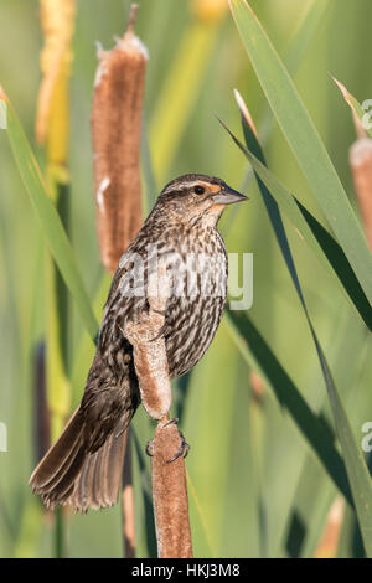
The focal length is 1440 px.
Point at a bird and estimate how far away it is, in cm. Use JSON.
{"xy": [114, 360], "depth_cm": 76.5}
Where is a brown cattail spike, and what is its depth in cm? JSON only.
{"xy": [119, 144], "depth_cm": 69.3}
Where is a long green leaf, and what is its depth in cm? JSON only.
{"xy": [288, 396], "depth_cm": 70.0}
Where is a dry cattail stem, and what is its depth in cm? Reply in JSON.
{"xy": [165, 432], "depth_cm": 62.2}
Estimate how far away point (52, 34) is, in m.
0.77
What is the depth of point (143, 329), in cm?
63.8
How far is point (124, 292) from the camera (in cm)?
75.2
